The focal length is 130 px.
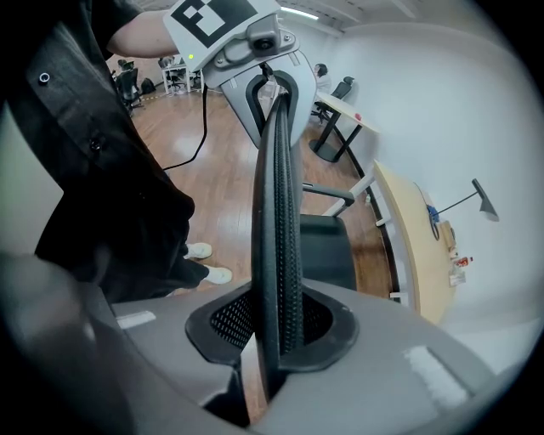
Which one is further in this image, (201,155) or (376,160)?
(376,160)

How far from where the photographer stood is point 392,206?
0.532 meters

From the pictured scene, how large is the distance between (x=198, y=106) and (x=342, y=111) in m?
2.560

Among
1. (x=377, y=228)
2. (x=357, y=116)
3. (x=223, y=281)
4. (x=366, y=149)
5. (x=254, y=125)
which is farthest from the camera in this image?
(x=366, y=149)

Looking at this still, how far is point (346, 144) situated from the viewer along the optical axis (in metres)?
1.699

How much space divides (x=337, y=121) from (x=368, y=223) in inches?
96.67

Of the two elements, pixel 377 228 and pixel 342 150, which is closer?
pixel 377 228

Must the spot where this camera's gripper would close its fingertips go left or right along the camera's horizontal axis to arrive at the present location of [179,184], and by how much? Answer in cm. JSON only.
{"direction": "left", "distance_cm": 94.3}

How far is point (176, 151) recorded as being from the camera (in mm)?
1271

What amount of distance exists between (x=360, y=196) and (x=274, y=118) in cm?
203.1

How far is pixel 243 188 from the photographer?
4.115 feet

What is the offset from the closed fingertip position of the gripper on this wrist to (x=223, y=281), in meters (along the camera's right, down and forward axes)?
(-0.366, 0.444, 0.732)

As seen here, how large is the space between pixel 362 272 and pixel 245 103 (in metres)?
1.640

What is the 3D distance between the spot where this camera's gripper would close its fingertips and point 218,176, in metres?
1.352

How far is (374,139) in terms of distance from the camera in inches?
61.65

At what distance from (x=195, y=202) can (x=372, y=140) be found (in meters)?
2.610

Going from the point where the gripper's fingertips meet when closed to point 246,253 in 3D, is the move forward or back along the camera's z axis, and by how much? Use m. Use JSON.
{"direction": "forward", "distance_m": 0.893}

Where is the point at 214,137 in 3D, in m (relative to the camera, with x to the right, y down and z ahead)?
(-0.815, -1.050, 1.513)

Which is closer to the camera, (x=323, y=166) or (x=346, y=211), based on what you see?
(x=346, y=211)

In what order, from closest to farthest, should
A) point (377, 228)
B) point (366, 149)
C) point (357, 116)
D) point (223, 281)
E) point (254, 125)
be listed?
point (254, 125)
point (223, 281)
point (357, 116)
point (377, 228)
point (366, 149)

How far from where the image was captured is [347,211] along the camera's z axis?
146.9 centimetres

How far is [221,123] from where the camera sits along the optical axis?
5.546ft

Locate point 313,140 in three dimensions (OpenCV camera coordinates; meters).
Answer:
(0.686, -1.287, 2.025)

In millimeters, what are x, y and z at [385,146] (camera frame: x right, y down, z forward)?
(1615, -977, 1384)

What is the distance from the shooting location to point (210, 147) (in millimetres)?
1411

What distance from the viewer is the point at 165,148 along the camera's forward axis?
125.6 centimetres
